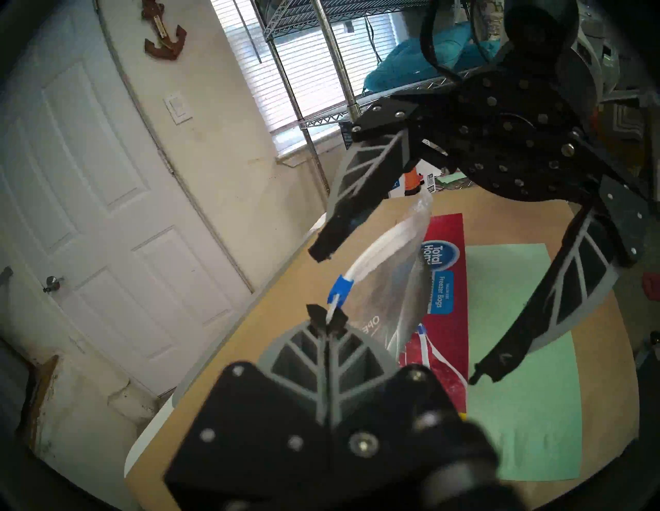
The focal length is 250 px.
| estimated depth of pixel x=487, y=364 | 79 millimetres |
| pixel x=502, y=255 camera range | 305 millimetres |
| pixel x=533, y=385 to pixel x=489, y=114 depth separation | 63 millimetres |
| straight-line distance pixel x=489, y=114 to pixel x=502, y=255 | 254 millimetres |
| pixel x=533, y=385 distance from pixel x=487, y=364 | 161 millimetres |
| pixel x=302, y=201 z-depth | 1193 millimetres |
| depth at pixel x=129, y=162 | 863 millimetres |
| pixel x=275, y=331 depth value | 333 millimetres |
